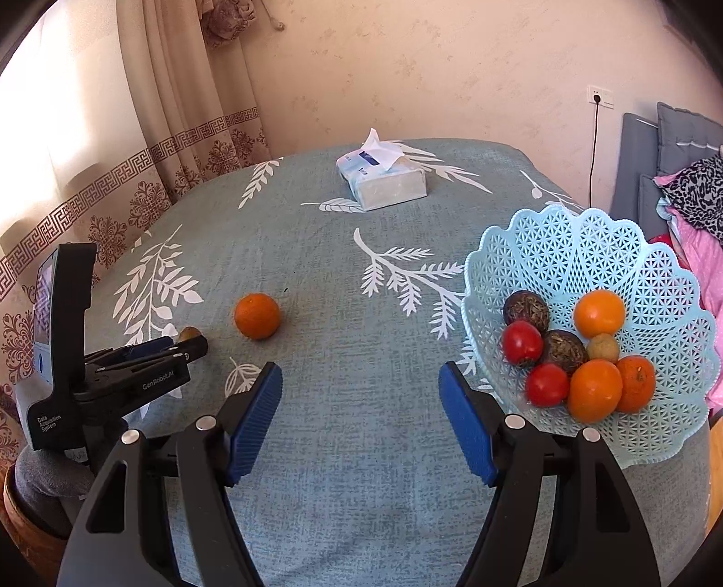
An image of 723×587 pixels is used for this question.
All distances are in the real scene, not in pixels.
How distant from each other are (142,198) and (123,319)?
392 mm

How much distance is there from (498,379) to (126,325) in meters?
0.403

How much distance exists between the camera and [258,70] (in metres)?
0.827

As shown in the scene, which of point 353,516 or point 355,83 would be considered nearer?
point 353,516

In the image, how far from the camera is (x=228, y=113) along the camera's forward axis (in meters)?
0.873

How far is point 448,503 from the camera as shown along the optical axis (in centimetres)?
11.6

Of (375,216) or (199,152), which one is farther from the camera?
(199,152)

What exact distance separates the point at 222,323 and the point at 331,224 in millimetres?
172

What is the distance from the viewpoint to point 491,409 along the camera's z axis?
8.0cm

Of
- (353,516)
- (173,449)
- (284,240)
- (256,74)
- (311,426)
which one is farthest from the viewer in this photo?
(256,74)

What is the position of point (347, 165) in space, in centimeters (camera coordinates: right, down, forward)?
(-2.0, -18.5, 37.8)

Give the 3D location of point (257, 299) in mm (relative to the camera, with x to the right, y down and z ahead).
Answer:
(-85, 5, 219)

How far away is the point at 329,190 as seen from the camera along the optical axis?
1.395 ft

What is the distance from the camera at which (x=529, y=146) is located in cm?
93.7

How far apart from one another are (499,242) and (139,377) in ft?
0.859

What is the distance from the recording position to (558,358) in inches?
5.55

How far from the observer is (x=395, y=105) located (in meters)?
0.920

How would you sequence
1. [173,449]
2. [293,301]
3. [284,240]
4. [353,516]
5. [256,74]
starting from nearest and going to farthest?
1. [173,449]
2. [353,516]
3. [293,301]
4. [284,240]
5. [256,74]

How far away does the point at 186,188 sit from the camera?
602mm

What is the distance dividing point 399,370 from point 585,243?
0.202 metres

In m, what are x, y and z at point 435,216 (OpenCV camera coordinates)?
(0.088, -0.091, 0.316)

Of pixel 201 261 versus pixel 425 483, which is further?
pixel 201 261

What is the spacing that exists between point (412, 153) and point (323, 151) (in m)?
0.175
